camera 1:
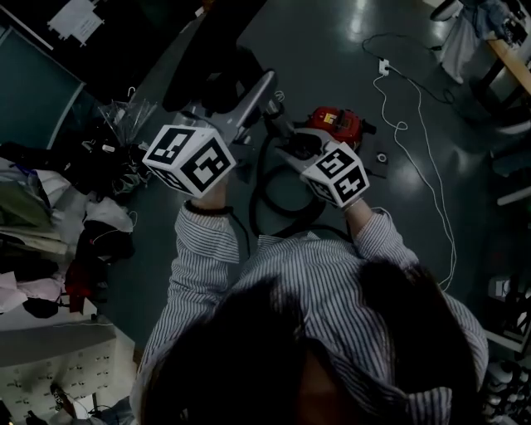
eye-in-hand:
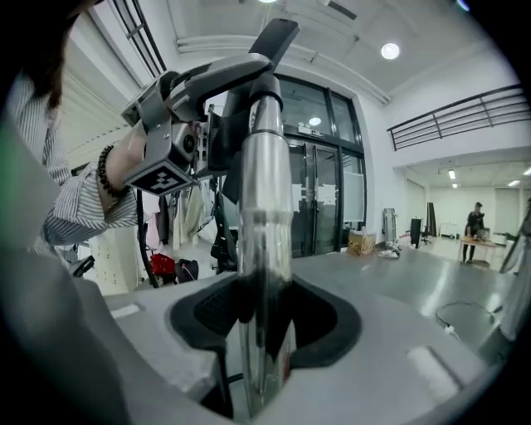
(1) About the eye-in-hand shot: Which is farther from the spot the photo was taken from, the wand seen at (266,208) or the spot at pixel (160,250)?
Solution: Probably the spot at pixel (160,250).
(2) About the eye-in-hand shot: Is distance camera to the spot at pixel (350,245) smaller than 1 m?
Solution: no
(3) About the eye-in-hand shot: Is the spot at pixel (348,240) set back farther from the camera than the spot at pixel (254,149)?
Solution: yes
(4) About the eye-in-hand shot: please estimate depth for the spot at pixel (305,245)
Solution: Depth: 2.65 m.
